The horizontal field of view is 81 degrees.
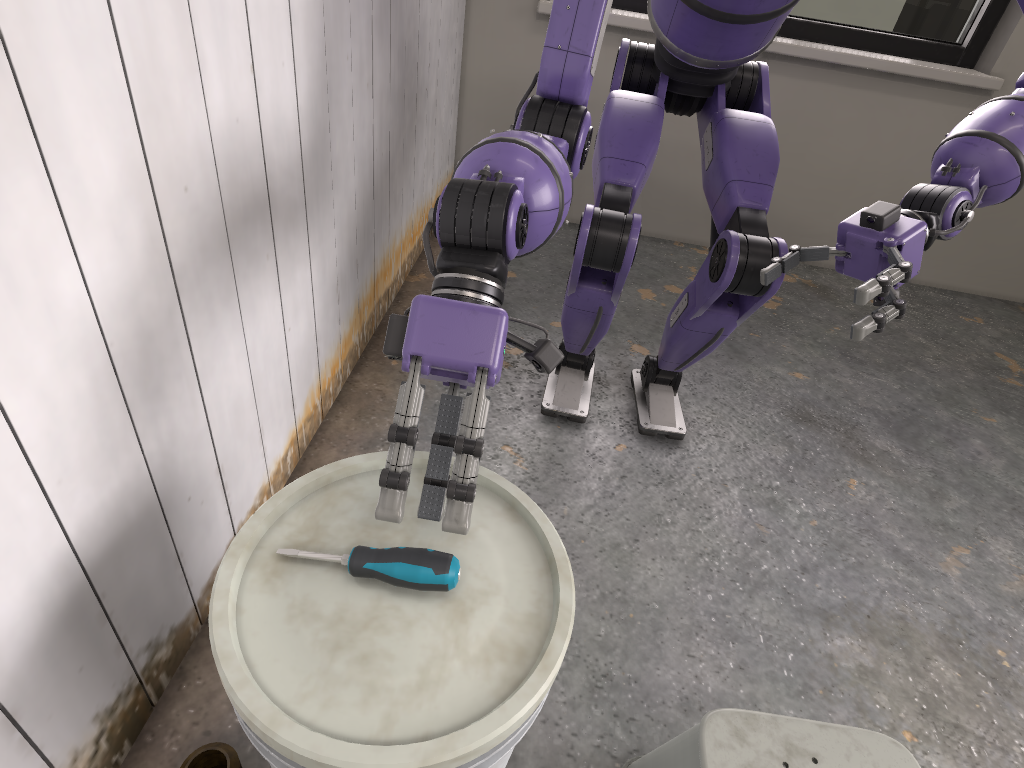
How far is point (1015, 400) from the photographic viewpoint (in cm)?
154.4

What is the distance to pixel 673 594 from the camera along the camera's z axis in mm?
949

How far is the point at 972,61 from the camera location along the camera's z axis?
1.73 metres

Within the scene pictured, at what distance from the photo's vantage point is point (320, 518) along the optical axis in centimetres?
55.4

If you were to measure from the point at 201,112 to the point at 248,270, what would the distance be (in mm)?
203

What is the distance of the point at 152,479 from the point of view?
0.64 meters

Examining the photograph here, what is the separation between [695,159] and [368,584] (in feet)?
5.90

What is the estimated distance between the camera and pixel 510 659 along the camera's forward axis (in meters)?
0.47

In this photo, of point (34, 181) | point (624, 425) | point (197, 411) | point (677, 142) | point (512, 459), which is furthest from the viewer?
point (677, 142)

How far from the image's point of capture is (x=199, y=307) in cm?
66.4

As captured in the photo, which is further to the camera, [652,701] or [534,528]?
[652,701]

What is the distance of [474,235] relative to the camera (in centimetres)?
50.8

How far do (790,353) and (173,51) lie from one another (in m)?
1.48

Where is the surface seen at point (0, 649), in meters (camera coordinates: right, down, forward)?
(-0.403, 0.209, 0.474)

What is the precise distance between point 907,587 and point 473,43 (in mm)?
1751

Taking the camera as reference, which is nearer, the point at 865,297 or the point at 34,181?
the point at 34,181

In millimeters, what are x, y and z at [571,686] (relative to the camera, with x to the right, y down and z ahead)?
(80, 409, 813)

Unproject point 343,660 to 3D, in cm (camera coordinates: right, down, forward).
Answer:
(-12.7, 20.8, 45.4)

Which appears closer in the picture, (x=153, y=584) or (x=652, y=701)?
(x=153, y=584)

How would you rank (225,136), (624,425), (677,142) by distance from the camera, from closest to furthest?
(225,136), (624,425), (677,142)

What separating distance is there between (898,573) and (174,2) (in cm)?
128.2

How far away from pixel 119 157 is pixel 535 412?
87.7cm

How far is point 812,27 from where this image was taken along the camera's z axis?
1734mm
